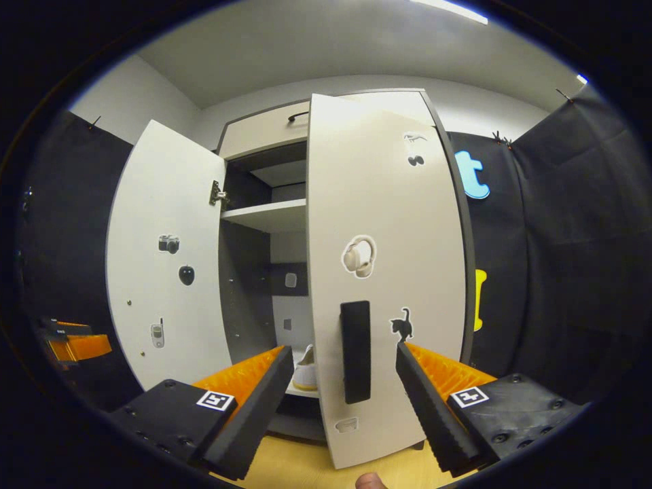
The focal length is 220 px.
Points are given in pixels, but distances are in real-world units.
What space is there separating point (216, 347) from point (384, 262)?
15.59 inches

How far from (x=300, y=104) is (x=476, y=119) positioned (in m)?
1.213

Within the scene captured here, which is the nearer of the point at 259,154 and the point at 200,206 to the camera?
the point at 200,206

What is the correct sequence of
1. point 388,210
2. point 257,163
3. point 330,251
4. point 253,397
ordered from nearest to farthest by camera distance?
1. point 253,397
2. point 330,251
3. point 388,210
4. point 257,163

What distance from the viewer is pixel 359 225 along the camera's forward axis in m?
0.269

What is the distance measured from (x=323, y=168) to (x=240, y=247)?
1.235ft

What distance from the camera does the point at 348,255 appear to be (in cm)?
26.0

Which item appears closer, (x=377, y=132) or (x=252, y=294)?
(x=377, y=132)

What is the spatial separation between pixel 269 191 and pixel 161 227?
1.536 ft

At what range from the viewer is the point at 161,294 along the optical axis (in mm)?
277

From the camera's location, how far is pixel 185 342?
0.979ft

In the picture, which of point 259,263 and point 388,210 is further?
point 259,263

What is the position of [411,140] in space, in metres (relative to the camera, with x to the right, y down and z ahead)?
(0.147, -0.210, 0.321)

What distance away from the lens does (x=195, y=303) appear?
35.1 centimetres

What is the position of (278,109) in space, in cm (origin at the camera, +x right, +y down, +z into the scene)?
(-12.6, -38.8, 44.7)

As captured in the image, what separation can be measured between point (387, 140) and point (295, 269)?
51.4 centimetres

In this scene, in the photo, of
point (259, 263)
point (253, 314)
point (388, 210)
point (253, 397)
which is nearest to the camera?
point (253, 397)

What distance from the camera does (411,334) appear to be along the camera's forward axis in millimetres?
272

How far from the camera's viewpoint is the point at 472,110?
0.924 m

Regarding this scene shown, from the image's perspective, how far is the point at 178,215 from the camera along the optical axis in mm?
331

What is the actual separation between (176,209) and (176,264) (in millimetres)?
111

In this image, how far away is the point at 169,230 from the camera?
1.014ft

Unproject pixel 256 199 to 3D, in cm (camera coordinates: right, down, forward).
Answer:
(-21.1, -15.4, 62.1)
